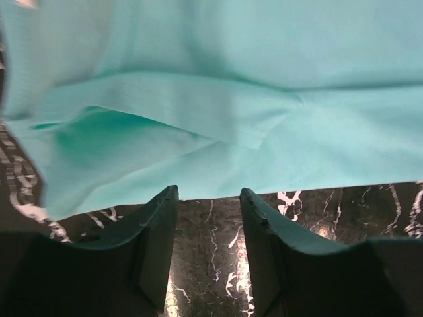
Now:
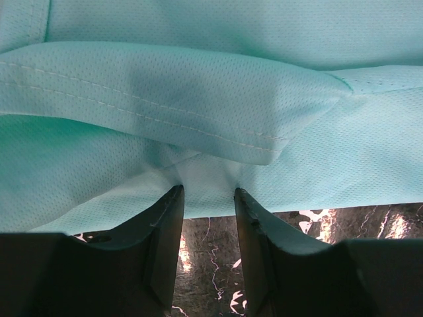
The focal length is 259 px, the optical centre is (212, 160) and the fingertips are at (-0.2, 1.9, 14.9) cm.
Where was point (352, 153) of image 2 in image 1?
[310, 147]
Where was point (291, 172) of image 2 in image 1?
[270, 161]
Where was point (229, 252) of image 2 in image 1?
[226, 232]
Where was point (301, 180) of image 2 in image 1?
[278, 168]
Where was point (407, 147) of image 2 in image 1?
[343, 144]
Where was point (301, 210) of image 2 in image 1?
[279, 192]
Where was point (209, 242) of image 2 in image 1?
[210, 223]
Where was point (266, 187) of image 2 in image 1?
[254, 174]
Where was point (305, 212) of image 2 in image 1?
[281, 196]
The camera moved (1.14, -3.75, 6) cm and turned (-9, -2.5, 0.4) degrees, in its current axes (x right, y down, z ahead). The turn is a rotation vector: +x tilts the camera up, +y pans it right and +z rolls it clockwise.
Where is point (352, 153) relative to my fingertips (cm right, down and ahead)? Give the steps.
In image 1: (310, 147)
Lens distortion: small
With the camera's turn undone = (310, 147) rotated by (9, 2.5, -0.4) degrees = (325, 104)
Disparity in y = 104 − 153 = -49 px
Pixels from centre = 104 − 160 = -56 px
Depth = (focal length × move down − pixels from centre × move ahead) / disparity = (259 × (-3.75) − (-56) × 6) / (-49) = (-971.25 − (-336)) / (-49) = -635.25 / (-49) = 13.0 cm
Right of the camera = (x − centre x) × depth / focal length = (352 − 212) × 13.0 / 259 = 7.0 cm
Down from the camera = (y − centre y) × depth / focal length = (153 − 160) × 13.0 / 259 = -0.4 cm
From the fingertips = (right, down, depth) − fingertips = (7.0, -0.4, 13.0) − (-0.2, 1.9, 14.9) = (7.2, -2.3, -1.9) cm
Would closing now pinch that exact spot? no
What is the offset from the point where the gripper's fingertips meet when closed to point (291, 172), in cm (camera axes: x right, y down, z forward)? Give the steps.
In image 1: (270, 161)
Lens distortion: small
With the camera's turn undone = (270, 161) rotated by (9, 2.5, -0.4) degrees = (283, 119)
Disparity in y = 119 − 172 = -53 px
Pixels from centre = 119 − 160 = -41 px
Depth = (focal length × move down − pixels from centre × move ahead) / disparity = (259 × (-3.75) − (-41) × 6) / (-53) = (-971.25 − (-246)) / (-53) = -725.25 / (-53) = 13.7 cm
Right of the camera = (x − centre x) × depth / focal length = (291 − 212) × 13.7 / 259 = 4.2 cm
Down from the camera = (y − centre y) × depth / focal length = (172 − 160) × 13.7 / 259 = 0.6 cm
From the fingertips = (right, down, depth) − fingertips = (4.2, 0.6, 13.7) − (-0.2, 1.9, 14.9) = (4.4, -1.3, -1.2) cm
Would closing now pinch that exact spot? no
